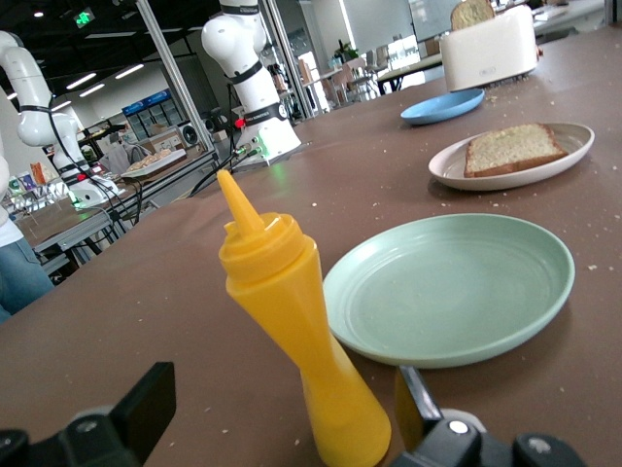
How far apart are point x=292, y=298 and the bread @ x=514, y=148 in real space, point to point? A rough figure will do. 46 cm
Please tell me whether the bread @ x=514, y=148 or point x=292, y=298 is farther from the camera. the bread @ x=514, y=148
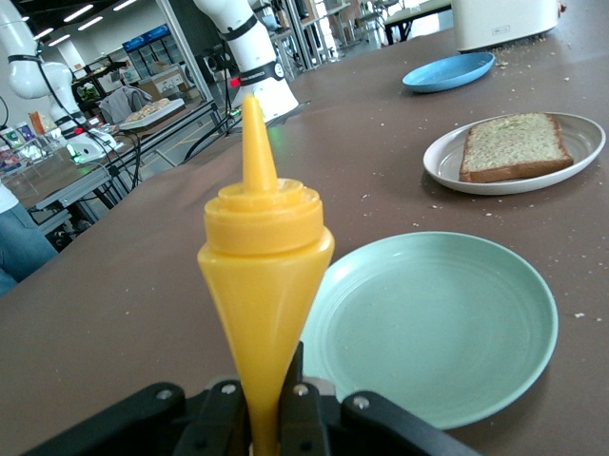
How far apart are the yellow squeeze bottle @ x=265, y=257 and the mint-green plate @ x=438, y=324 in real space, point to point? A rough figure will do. 23 cm
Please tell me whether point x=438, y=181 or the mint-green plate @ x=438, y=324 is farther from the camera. point x=438, y=181
